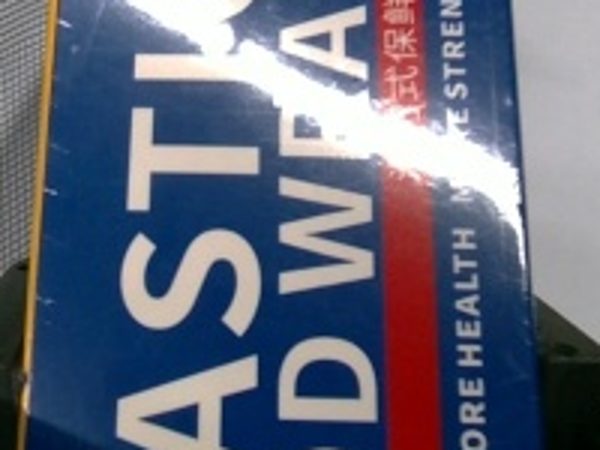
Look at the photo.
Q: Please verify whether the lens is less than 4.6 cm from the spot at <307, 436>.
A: no
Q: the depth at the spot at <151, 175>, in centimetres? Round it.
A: 7
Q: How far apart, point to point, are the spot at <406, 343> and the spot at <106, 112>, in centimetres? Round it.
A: 4
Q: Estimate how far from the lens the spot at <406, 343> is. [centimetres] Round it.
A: 7
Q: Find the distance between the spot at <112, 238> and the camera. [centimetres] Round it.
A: 7
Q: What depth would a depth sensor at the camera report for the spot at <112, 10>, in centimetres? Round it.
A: 8
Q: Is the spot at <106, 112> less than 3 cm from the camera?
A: no
